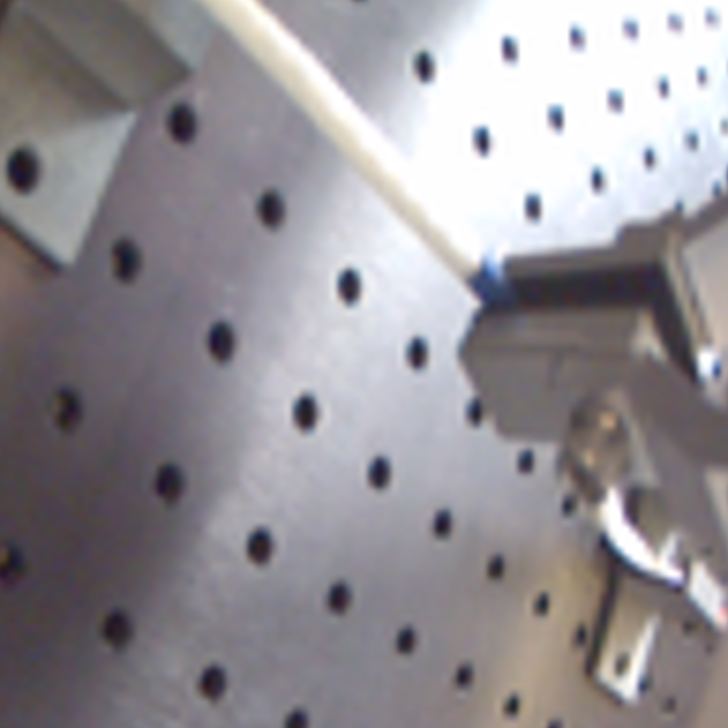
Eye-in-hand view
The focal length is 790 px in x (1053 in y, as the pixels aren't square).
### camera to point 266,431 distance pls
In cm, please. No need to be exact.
17 cm

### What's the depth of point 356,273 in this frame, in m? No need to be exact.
0.19 m

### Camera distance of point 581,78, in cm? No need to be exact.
24 cm

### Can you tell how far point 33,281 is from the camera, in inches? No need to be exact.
5 in

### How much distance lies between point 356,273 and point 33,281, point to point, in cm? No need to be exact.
8 cm

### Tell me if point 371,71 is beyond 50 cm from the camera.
Nope

